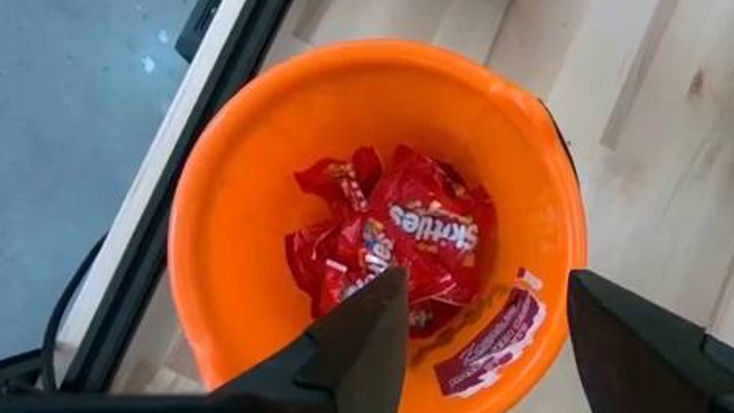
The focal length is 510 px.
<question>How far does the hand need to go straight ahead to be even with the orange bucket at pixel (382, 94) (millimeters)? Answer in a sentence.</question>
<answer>The forward distance from the fingertips along the gripper's axis to the orange bucket at pixel (382, 94) is 139mm.</answer>
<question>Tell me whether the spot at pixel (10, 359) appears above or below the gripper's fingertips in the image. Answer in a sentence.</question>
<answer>The spot at pixel (10, 359) appears below the gripper's fingertips in the image.</answer>
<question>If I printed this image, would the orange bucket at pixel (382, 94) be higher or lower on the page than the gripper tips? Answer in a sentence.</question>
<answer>The orange bucket at pixel (382, 94) is higher in the image.</answer>
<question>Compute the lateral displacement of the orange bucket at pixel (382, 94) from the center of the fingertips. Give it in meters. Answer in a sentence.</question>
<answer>Centering the tool tip on the orange bucket at pixel (382, 94) calls for a sideways translation of 0.039m to the left.</answer>
